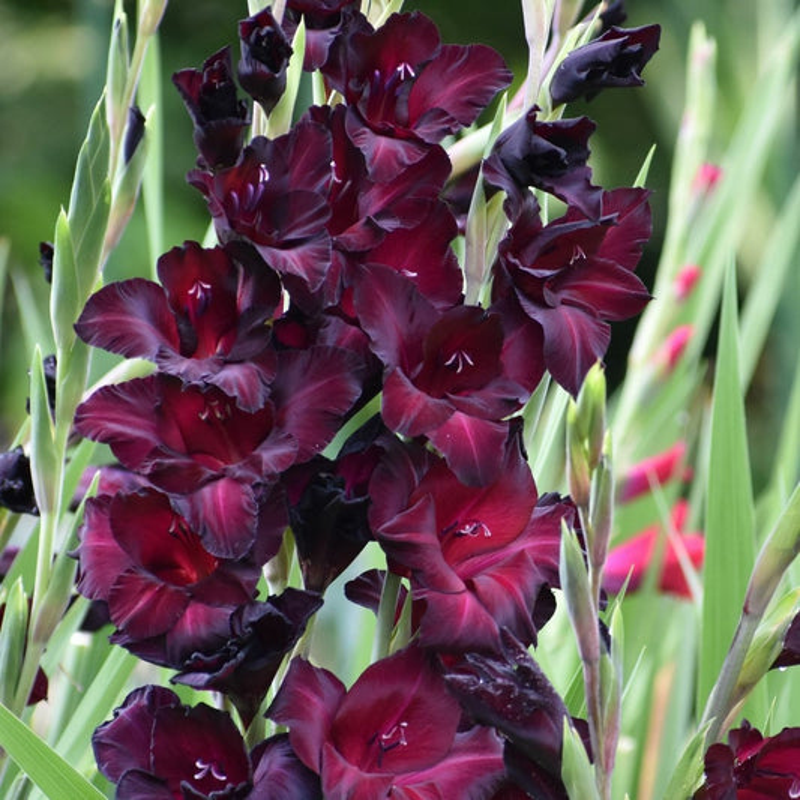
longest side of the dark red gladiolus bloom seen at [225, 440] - 9.5cm
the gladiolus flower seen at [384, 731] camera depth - 70.3cm
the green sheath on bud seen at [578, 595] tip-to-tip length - 4.7cm
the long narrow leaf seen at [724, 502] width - 2.2cm
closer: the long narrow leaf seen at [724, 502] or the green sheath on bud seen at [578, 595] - the green sheath on bud
